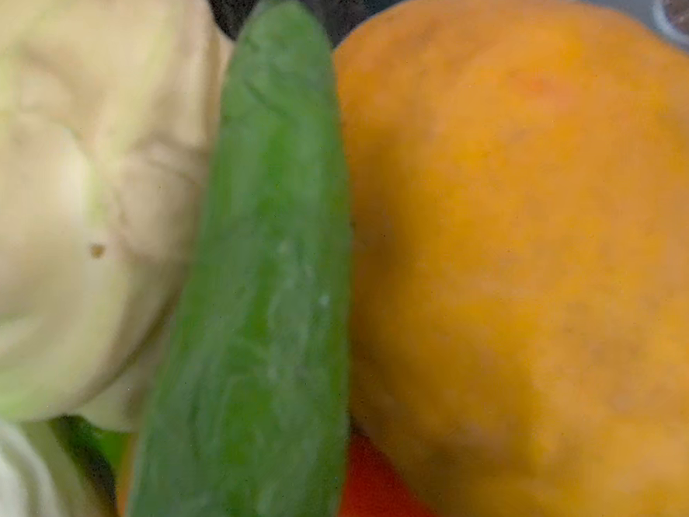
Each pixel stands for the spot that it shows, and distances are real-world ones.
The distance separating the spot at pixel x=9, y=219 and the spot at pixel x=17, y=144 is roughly 0.9 cm.
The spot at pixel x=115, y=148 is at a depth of 6.3 cm.
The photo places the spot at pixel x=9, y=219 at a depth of 5.8 cm.
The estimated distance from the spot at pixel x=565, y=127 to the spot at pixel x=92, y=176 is 5.8 cm.
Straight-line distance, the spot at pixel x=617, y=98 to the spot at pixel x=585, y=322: 2.5 cm.
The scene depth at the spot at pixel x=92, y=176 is 6.1 cm.
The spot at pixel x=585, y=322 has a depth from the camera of 7.0 cm.
